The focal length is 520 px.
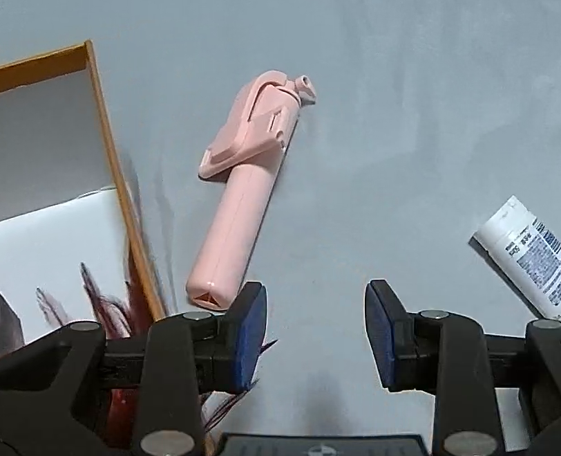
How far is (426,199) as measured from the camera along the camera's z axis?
33.4 centimetres

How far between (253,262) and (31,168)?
0.144 metres

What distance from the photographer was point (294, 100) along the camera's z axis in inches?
13.90

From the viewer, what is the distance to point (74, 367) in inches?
3.22

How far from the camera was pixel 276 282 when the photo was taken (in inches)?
11.61

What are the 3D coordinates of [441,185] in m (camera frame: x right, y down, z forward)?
(0.110, -0.028, 0.342)

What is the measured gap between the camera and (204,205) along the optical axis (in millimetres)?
321

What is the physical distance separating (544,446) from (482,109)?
0.377 metres

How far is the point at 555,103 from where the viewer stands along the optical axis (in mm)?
401

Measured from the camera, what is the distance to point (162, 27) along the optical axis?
0.429 metres

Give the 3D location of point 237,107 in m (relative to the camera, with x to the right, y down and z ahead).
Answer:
(-0.028, -0.077, 0.328)

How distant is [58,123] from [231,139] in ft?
0.339

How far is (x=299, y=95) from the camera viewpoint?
0.365 m

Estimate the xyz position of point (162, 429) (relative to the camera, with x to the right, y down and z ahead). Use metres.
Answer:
(-0.017, 0.028, 0.067)

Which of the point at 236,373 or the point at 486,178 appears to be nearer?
the point at 236,373

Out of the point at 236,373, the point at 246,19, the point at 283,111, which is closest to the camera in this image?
the point at 236,373

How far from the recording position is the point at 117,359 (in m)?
0.095

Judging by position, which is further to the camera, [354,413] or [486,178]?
[486,178]

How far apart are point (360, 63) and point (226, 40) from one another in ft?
0.382

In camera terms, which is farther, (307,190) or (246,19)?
(246,19)

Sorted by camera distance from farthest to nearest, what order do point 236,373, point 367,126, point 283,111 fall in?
point 367,126
point 283,111
point 236,373

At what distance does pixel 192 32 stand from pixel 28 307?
0.902 ft

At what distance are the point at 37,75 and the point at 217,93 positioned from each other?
0.168 metres
